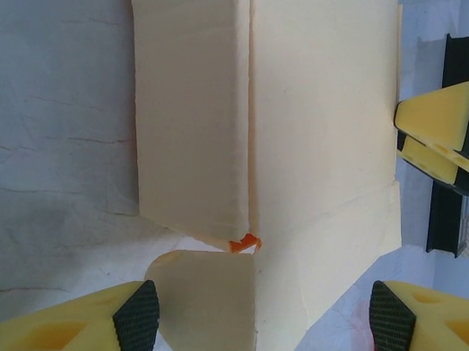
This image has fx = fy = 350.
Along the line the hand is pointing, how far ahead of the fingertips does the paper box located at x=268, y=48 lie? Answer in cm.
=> 2.9 cm
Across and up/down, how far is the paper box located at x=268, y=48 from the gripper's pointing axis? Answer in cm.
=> right by 0.1 cm; up by 6.0 cm
